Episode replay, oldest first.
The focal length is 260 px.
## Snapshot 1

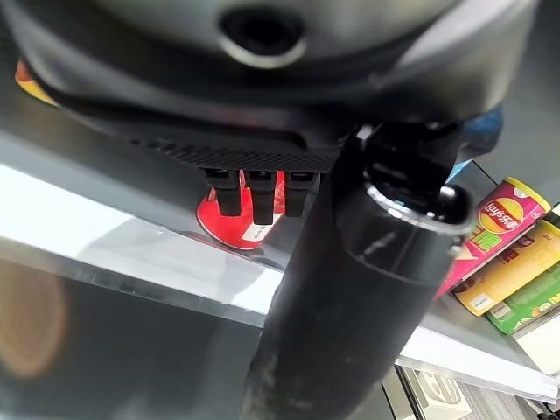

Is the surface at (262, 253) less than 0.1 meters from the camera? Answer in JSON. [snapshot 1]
{"answer": false}
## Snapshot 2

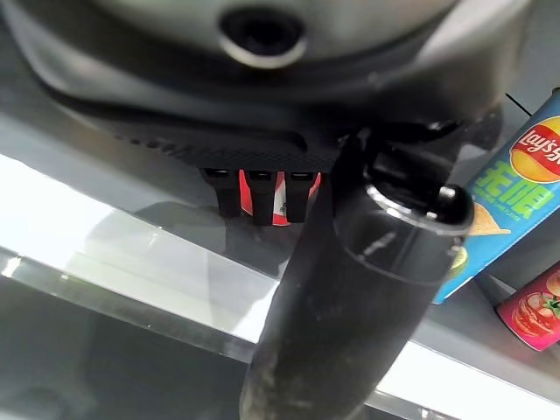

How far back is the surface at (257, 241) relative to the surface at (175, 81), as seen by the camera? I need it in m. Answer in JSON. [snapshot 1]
{"answer_m": 0.163}
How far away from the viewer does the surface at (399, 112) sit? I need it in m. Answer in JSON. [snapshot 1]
{"answer_m": 0.050}
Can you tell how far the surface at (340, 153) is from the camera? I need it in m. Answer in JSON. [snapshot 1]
{"answer_m": 0.063}
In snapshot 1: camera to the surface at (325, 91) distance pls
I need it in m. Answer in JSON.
{"answer_m": 0.047}
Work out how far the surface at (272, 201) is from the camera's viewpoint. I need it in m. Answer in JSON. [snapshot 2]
{"answer_m": 0.145}
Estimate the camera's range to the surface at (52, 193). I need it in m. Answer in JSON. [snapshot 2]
{"answer_m": 0.106}
